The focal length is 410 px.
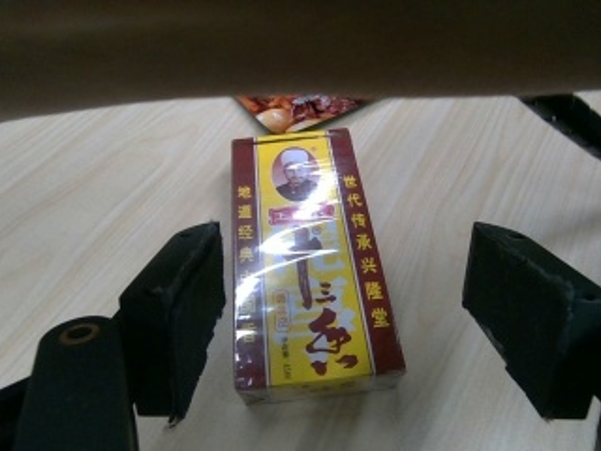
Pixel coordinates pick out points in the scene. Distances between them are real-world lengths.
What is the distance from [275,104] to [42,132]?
0.140 m

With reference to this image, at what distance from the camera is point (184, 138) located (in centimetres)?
23.7

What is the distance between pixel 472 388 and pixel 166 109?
8.72 inches

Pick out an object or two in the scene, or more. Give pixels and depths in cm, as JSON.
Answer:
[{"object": "small box", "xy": [312, 269], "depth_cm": 15.8}]

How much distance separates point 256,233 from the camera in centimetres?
16.8

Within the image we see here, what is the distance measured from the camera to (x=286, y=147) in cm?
19.5

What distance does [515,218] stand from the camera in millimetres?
197

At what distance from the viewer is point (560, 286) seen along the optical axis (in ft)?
0.223

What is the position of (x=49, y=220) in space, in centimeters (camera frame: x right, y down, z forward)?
(-12.6, -0.2, 20.7)

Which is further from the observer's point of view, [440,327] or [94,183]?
[94,183]

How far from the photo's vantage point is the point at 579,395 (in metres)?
0.069

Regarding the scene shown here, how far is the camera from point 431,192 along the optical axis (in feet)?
0.681

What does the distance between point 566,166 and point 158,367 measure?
0.747 ft

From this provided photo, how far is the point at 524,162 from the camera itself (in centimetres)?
21.7

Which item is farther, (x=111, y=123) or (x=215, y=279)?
(x=111, y=123)

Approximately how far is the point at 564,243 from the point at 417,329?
0.085m

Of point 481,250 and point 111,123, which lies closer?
point 481,250

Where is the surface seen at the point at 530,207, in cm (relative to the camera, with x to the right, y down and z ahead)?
(11.5, -0.9, 20.0)
